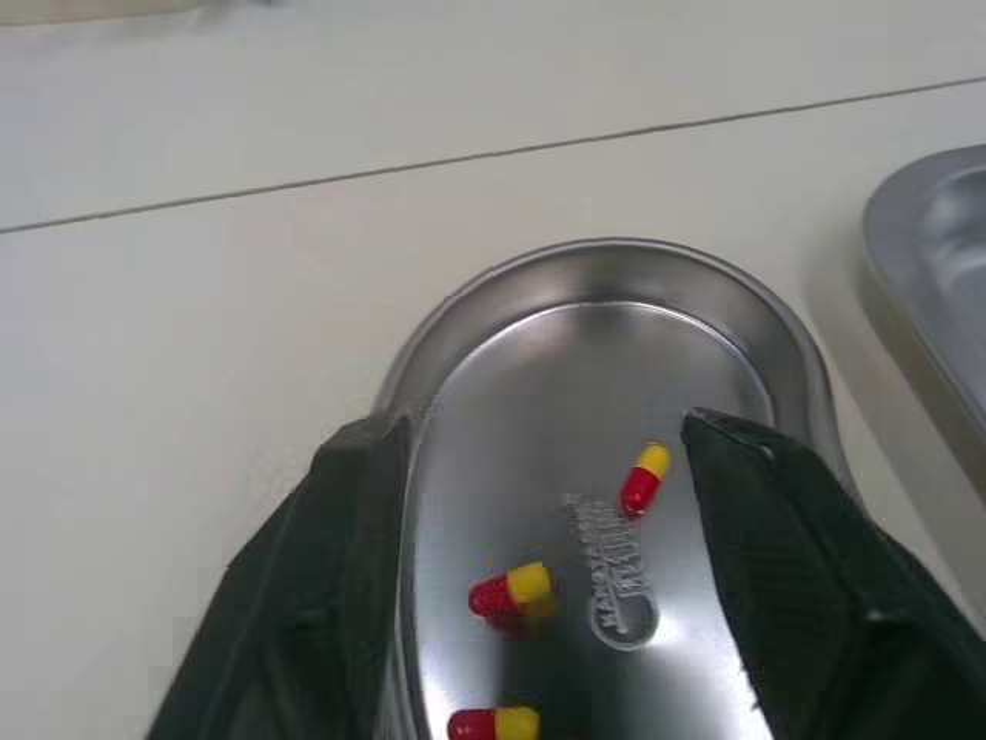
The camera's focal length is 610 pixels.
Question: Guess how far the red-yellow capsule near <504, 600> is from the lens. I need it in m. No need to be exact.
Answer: 0.14 meters.

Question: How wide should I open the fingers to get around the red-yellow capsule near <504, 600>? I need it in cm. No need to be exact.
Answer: Maybe 1 centimeter.

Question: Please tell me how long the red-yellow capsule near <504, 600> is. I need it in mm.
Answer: Maybe 19 millimeters.

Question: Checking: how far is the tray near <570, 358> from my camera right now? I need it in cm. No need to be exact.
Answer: 18 centimeters from the camera.

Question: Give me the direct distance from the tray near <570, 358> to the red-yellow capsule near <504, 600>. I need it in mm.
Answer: Roughly 73 millimeters.

